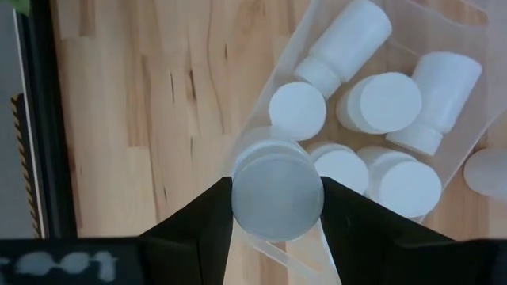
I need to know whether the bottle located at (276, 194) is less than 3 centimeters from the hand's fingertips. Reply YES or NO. YES
